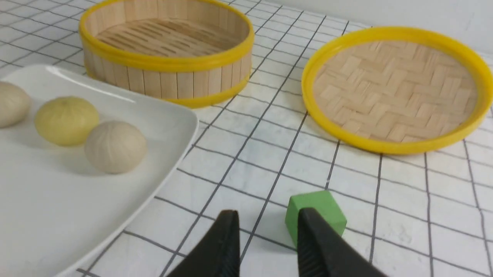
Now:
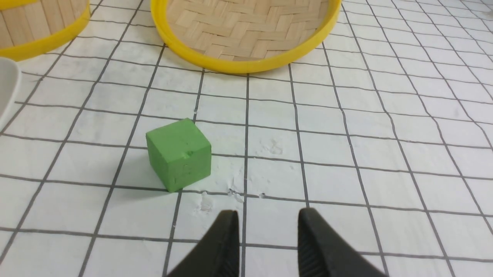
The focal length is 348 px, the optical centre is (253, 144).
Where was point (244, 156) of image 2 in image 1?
[371, 235]
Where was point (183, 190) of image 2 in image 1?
hidden
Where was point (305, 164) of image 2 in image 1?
[434, 259]
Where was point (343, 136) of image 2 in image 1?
[479, 240]
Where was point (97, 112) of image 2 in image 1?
[247, 164]
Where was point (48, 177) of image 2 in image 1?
[204, 213]
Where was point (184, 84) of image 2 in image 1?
[320, 152]
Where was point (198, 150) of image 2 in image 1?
[335, 223]
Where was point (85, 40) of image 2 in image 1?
[243, 99]
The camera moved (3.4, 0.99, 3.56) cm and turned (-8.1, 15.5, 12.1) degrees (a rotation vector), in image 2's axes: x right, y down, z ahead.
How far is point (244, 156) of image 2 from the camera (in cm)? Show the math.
Same point in image 1: (371, 235)
Lens distortion: small
Without the rotation = (371, 235) rotated by (8.1, -15.5, -12.1) degrees = (282, 165)
Disparity in x = 282 − 244 = 38 px
Pixels from centre = 282 − 253 = 29 px
Depth = (focal length × move right − pixels from centre × move ahead) / disparity = (348 × 3.4 − 29 × 3.56) / 38 = (1183.2 − 103.24) / 38 = 1079.96 / 38 = 28.4 cm
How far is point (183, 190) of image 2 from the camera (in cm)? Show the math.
Same point in image 1: hidden, so can't triangulate
Depth ≈ 25.8 cm
